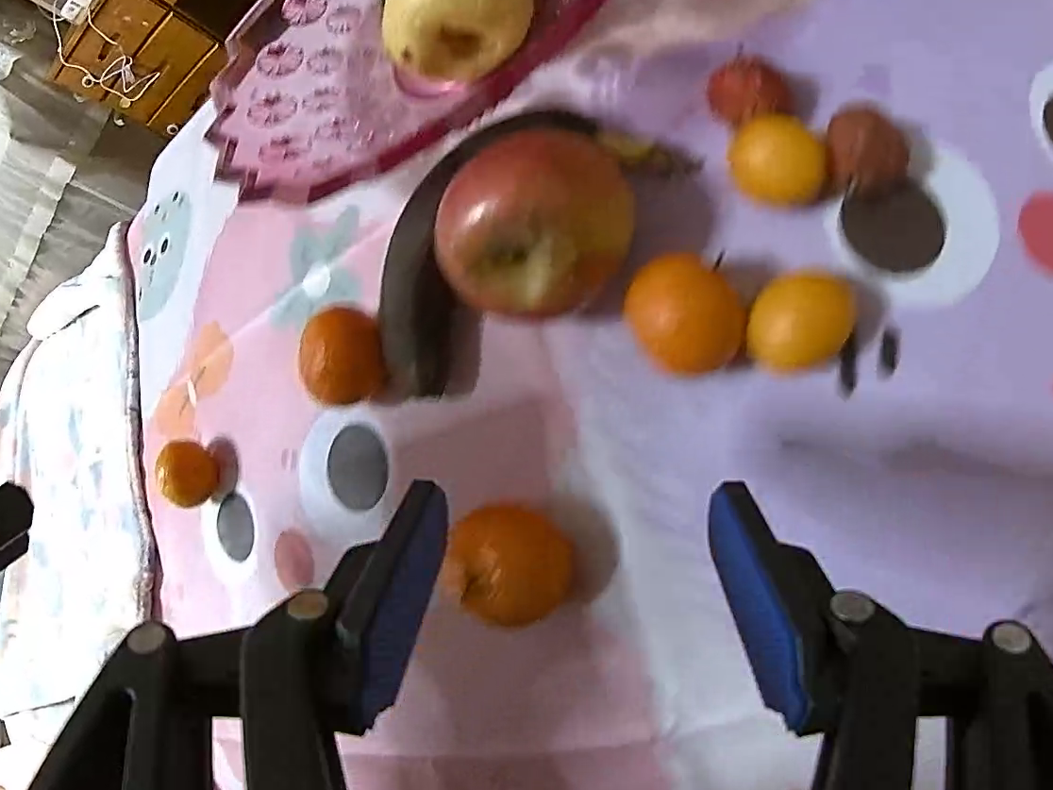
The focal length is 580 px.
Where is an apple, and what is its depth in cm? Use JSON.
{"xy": [535, 219], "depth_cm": 17.3}
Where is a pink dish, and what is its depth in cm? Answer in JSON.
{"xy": [315, 109], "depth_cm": 27.9}
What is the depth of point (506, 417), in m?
0.225
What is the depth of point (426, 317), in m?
0.226
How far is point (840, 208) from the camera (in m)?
0.189
